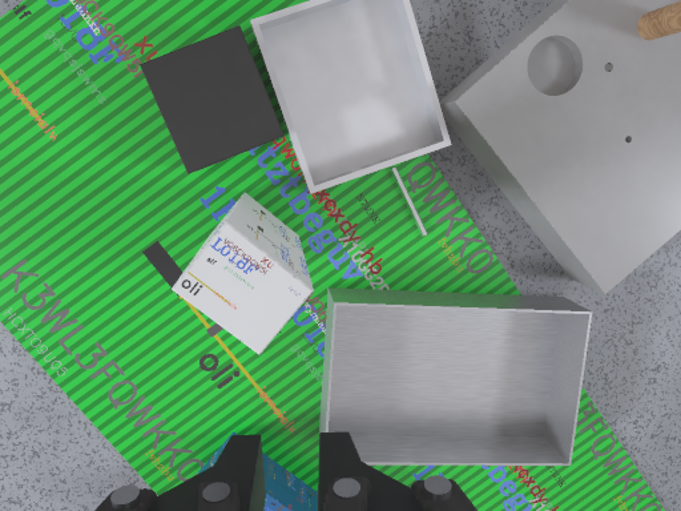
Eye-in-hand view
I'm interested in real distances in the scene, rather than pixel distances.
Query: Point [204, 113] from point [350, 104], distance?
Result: about 0.11 metres
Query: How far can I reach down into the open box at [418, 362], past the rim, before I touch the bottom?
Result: about 0.04 metres
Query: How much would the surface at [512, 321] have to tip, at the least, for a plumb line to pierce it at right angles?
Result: about 0 degrees
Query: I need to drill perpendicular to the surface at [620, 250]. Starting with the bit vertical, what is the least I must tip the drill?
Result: about 0 degrees
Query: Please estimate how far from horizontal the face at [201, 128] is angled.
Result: about 0 degrees
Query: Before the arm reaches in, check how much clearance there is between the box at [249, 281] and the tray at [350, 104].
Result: about 0.03 metres
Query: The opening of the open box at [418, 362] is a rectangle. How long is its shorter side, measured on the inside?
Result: about 0.11 metres
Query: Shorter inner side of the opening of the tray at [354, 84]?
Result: about 0.09 metres
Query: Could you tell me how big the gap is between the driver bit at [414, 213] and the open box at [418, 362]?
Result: about 0.04 metres
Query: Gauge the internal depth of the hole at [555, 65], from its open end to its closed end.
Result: about 0.01 metres
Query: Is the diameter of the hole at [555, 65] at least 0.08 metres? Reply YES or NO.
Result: NO
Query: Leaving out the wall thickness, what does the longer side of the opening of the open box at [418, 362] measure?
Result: about 0.18 metres
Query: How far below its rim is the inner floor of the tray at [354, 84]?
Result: about 0.02 metres
